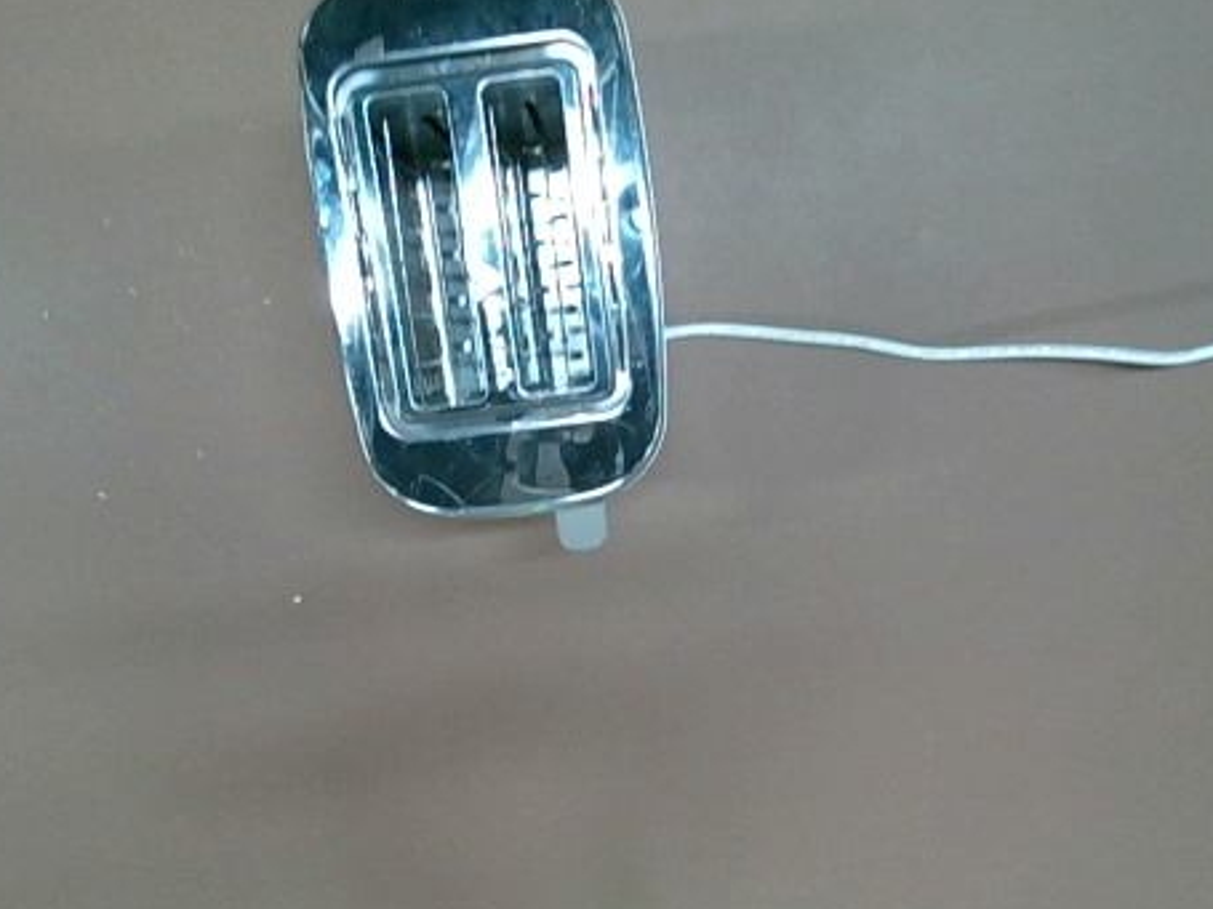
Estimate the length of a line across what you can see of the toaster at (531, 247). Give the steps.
Real size ~ 15.4 cm
Endpoints: (325, 282), (654, 227)
Apparent size = sqrt((654 - 325)**2 + (282 - 227)**2) = 334 px
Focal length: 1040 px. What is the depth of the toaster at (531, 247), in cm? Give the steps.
Distance = focal length * real size / apparent size = 1040 * 15.4 / 334 = 48.0 cm
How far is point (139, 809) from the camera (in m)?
0.730
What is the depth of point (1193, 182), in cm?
61.9
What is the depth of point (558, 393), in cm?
48.7
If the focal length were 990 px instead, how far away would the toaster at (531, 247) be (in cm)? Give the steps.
Distance = focal length * real size / apparent size = 990 * 15.4 / 334 = 45.6 cm
